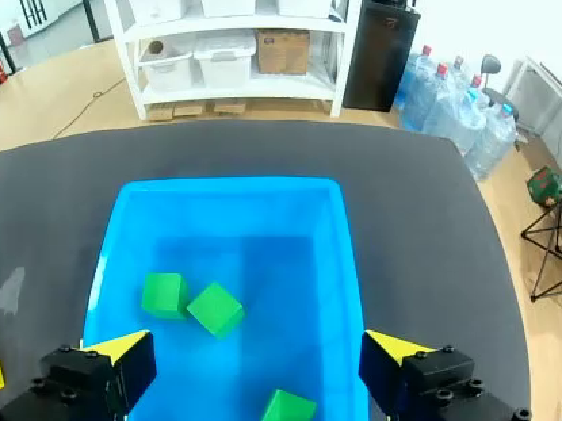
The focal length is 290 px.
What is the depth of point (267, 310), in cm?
22.7
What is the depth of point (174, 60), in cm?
114.9
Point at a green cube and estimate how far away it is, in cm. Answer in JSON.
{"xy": [214, 306], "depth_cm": 19.7}
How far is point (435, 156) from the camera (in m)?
0.332
